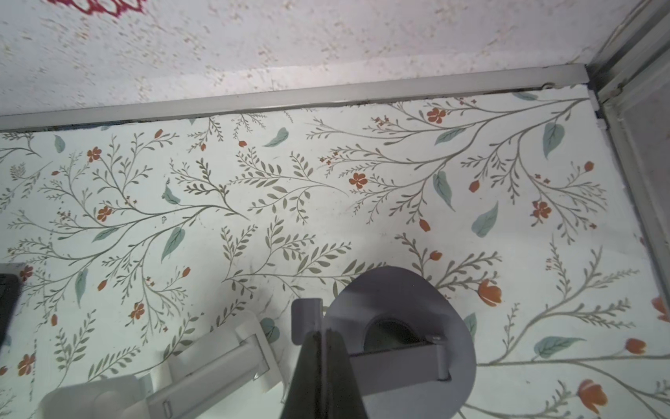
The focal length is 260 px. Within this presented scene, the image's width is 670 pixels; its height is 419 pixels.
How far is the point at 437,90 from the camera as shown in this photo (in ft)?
0.872

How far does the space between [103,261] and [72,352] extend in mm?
73

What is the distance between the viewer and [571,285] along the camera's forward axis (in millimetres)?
195

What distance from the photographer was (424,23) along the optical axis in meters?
0.236

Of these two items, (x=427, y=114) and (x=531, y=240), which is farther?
(x=427, y=114)

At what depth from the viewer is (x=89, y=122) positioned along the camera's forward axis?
30.7cm

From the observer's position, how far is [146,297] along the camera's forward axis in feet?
0.756

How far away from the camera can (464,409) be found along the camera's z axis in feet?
0.600

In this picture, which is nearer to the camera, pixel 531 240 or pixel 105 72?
pixel 531 240

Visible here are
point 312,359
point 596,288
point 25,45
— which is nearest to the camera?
point 312,359

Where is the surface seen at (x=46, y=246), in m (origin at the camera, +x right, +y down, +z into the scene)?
(-0.293, 0.034, 0.258)

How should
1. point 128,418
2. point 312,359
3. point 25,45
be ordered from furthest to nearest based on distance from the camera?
1. point 25,45
2. point 128,418
3. point 312,359

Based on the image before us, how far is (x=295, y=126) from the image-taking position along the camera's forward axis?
26.1 centimetres

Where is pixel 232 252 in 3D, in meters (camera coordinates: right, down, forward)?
(-0.091, 0.035, 0.232)

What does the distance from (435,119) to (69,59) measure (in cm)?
39.8

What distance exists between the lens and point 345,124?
254 millimetres

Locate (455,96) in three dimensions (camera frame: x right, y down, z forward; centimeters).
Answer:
(11.8, -10.4, 25.9)

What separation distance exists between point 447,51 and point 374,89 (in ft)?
0.255

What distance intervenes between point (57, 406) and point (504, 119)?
0.339 metres

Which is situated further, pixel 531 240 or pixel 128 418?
pixel 531 240

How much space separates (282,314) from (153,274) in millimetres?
127

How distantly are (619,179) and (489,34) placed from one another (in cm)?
15.5

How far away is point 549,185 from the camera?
0.216 metres
